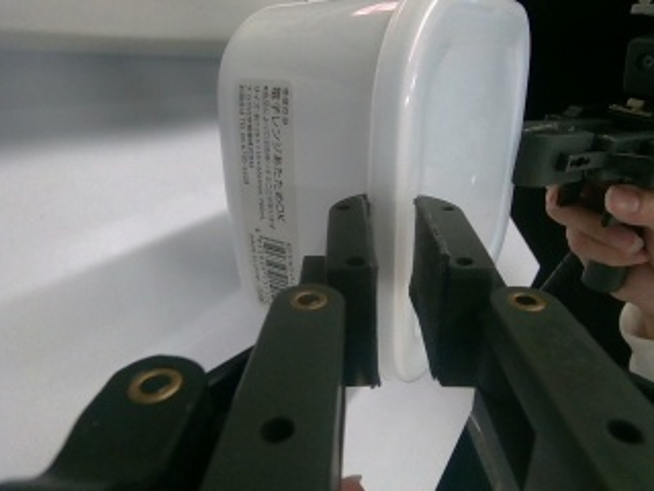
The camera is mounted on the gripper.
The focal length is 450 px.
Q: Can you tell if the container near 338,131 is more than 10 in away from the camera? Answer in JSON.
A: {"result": false}
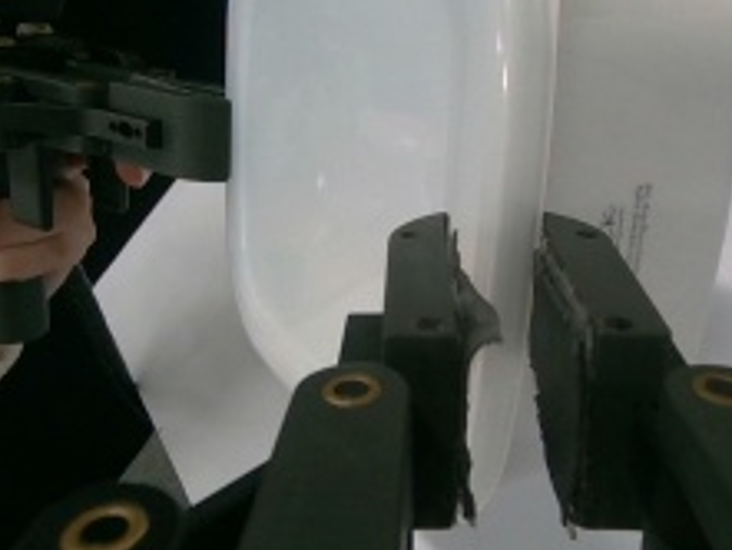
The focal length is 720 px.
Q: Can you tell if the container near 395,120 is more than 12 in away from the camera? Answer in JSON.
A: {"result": false}
